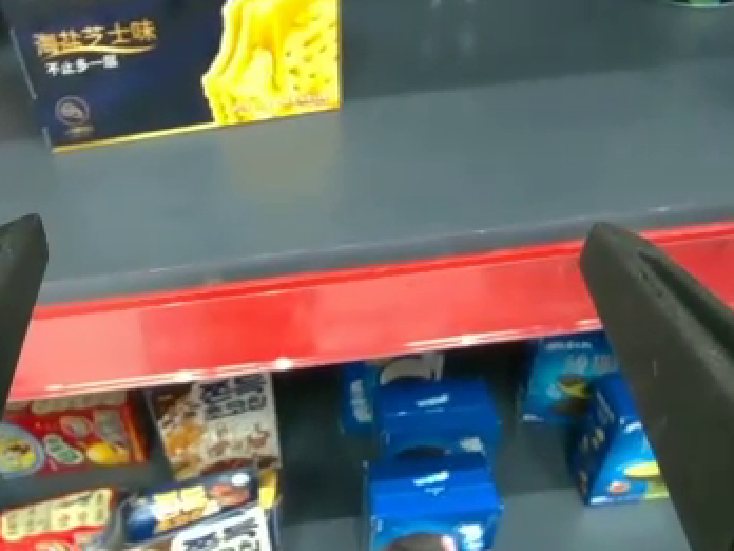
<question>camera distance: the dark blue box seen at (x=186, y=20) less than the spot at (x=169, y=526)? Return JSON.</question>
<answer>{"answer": true}</answer>
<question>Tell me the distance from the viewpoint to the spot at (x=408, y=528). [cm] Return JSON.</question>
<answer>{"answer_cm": 50.3}</answer>
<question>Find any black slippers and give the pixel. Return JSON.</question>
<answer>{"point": null}</answer>
